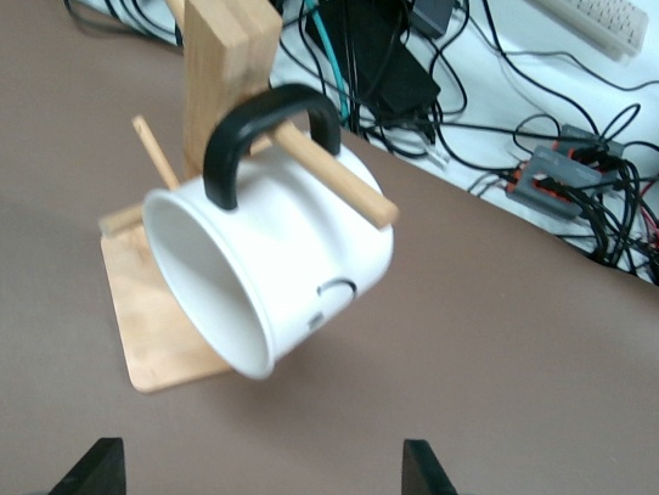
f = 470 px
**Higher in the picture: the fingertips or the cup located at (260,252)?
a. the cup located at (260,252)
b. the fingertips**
a. the cup located at (260,252)

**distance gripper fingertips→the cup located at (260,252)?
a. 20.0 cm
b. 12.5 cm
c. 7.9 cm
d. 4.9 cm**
c. 7.9 cm

